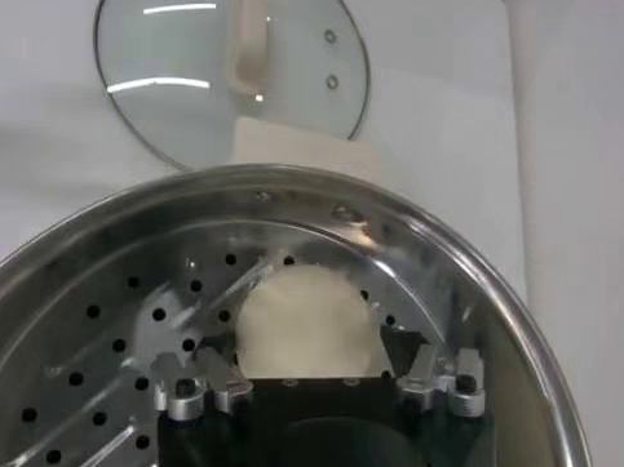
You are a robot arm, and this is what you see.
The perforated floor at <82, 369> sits 22.8 cm from the camera.
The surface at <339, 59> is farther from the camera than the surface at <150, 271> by 24.3 cm.
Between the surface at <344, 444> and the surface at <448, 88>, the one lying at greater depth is the surface at <448, 88>.
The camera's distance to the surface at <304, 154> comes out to 24.1 cm.
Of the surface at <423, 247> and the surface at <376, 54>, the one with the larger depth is the surface at <376, 54>.
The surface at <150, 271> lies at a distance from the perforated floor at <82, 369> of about 6.5 cm.
